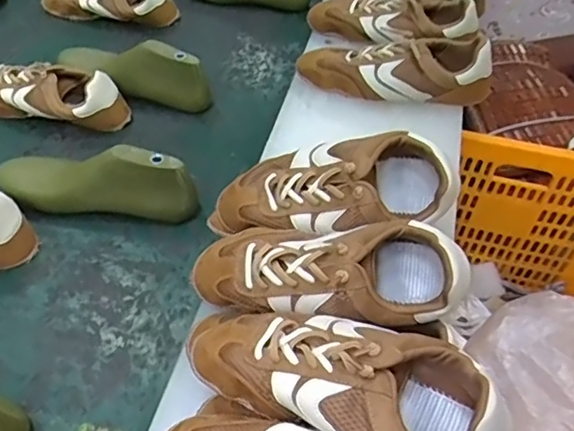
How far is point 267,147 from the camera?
27.84 inches

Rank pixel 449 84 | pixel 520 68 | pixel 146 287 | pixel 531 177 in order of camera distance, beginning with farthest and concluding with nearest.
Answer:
pixel 520 68 > pixel 531 177 > pixel 449 84 > pixel 146 287

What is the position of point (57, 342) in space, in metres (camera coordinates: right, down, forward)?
(-0.235, 0.131, 0.561)

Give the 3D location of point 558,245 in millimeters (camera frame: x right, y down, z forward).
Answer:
(507, 56, 1024)

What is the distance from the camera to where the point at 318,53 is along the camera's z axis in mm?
766

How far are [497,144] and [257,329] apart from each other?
62.6 cm

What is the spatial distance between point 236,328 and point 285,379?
6.6 centimetres

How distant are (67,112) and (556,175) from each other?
2.530 ft

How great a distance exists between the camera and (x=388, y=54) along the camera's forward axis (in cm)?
73.2

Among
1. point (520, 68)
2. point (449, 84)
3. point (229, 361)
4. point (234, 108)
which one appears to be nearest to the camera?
point (229, 361)

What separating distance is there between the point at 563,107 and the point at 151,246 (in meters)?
0.807

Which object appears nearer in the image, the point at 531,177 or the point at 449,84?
the point at 449,84

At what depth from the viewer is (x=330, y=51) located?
2.536 ft

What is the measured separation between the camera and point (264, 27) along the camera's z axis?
983mm

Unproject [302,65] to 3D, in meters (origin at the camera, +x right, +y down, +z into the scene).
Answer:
(0.021, -0.207, 0.756)

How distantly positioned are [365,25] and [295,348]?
580 millimetres

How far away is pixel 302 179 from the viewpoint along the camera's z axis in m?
0.524

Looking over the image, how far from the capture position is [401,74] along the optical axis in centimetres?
72.2

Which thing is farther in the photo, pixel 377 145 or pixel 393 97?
pixel 393 97

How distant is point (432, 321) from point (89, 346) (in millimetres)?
344

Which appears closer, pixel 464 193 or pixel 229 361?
pixel 229 361

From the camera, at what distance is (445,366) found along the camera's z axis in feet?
1.285

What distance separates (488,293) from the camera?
107.5 centimetres
